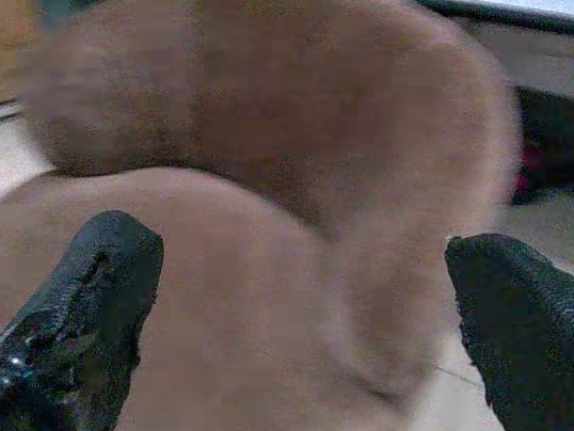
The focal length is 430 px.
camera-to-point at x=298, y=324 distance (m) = 0.59
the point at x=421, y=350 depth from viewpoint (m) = 0.44
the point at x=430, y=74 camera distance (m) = 0.55
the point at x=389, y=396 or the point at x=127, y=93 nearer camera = point at x=389, y=396
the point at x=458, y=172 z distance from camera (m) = 0.46
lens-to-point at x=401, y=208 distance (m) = 0.46
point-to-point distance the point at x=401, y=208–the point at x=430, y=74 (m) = 0.20
